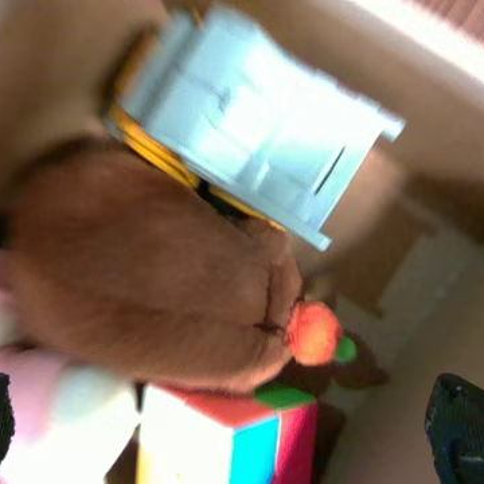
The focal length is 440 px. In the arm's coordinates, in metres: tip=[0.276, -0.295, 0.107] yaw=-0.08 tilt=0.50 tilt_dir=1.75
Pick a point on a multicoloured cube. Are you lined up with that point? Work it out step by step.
Multicoloured cube: pixel (219, 438)
Going straight down, the gripper lands at: (230, 349)
Error right in the picture ≈ -0.004 m
Error up in the picture ≈ -0.030 m
Picture right, in the arm's axes = (cos(yaw), sin(yaw)) = (cos(-0.08), sin(-0.08)) = (0.997, -0.080)
Picture up, in the arm's axes = (-sin(yaw), cos(yaw)) = (0.080, 0.997)
Move = error right * picture right + error up * picture up = -0.004 * (0.997, -0.080) + (-0.030) * (0.080, 0.997) = (-0.006, -0.030) m
Goal = tip + move = (0.276, -0.295) + (-0.006, -0.030) = (0.270, -0.325) m
Length of the move = sqrt((-0.006)^2 + (-0.030)^2) = 0.031 m
Lined up (within 0.02 m)? 0.031 >= 0.02, so no
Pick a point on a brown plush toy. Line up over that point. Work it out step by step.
Brown plush toy: pixel (157, 284)
Going straight down, the gripper lands at: (230, 349)
Error right in the picture ≈ -0.022 m
Error up in the picture ≈ 0.021 m
Picture right, in the arm's axes = (cos(yaw), sin(yaw)) = (cos(-0.08), sin(-0.08)) = (0.997, -0.080)
Picture up, in the arm's axes = (-sin(yaw), cos(yaw)) = (0.080, 0.997)
Move = error right * picture right + error up * picture up = -0.022 * (0.997, -0.080) + 0.021 * (0.080, 0.997) = (-0.020, 0.023) m
Goal = tip + move = (0.276, -0.295) + (-0.020, 0.023) = (0.256, -0.272) m
Length of the move = sqrt((-0.020)^2 + 0.023^2) = 0.030 m
Lined up to begin with (within 0.02 m)? 0.030 >= 0.02, so no
